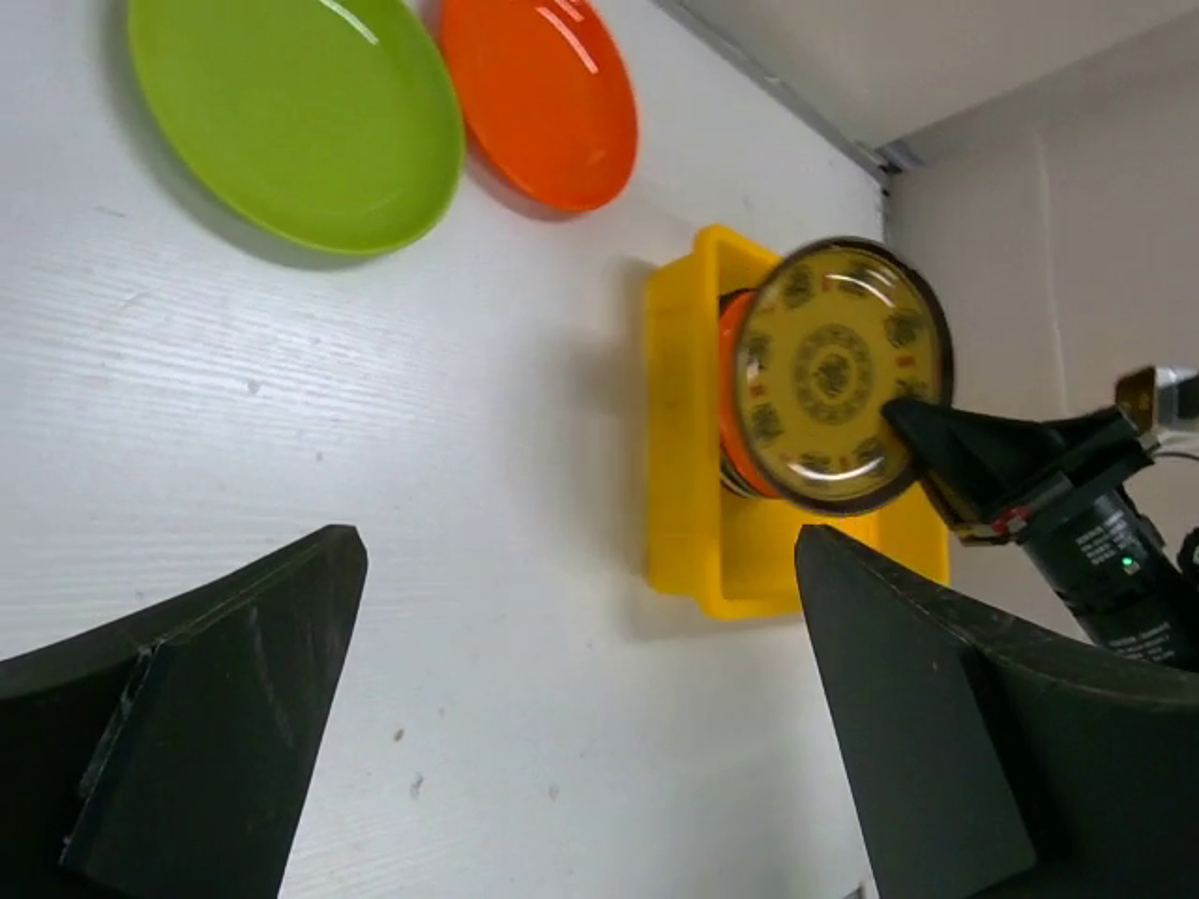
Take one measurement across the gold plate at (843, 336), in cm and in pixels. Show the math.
True size ≈ 14.5 cm
Edges: (785, 496), (894, 255)
Size in the image = √((894 - 785)² + (496 - 255)²) = 265 px
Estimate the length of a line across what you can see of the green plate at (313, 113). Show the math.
True size ≈ 14.1 cm
Edges: (162, 127), (461, 127)
Size in the image = 461 - 162 = 299 px
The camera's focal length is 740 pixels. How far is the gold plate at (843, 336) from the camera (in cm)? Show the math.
Distance = focal length × true size / size in the image = 740 × 14.5 / 265 = 40.5 cm
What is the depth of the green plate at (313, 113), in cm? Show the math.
Distance = focal length × true size / size in the image = 740 × 14.1 / 299 = 34.9 cm
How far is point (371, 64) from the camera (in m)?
0.35
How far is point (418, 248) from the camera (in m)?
0.37
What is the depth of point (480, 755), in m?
0.37
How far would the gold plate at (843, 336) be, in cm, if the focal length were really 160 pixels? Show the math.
Distance = focal length × true size / size in the image = 160 × 14.5 / 265 = 8.8 cm
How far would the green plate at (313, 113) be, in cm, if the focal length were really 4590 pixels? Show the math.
Distance = focal length × true size / size in the image = 4590 × 14.1 / 299 = 216.5 cm
